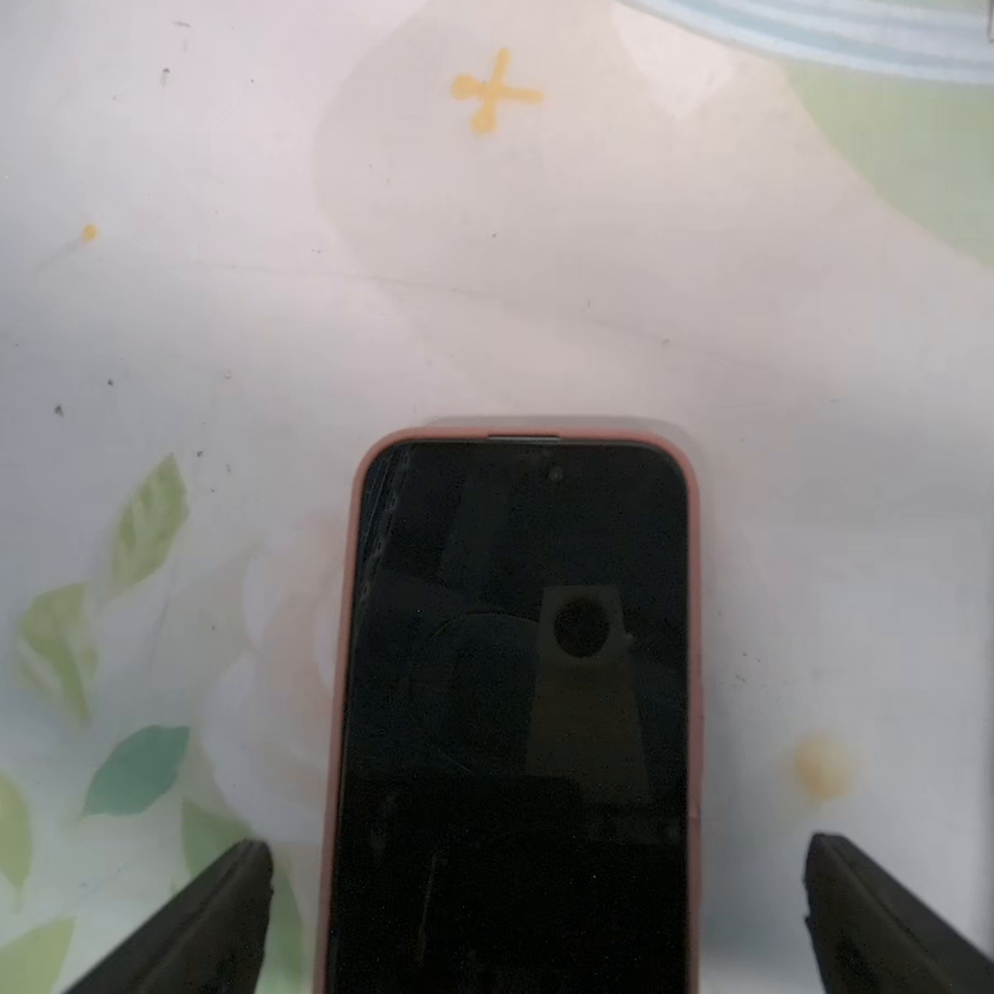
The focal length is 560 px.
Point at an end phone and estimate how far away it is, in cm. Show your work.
Pixel: (518, 689)
Edge pixels: (338, 707), (702, 714)
Size in pixels = √((702 - 338)² + (714 - 707)²) = 364 px
Physical size ≈ 7.6 cm
Depth = focal length × physical size / size in pixels = 560 × 7.6 / 364 = 11.7 cm
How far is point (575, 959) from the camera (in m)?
0.108
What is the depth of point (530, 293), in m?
0.135
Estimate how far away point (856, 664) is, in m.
0.117
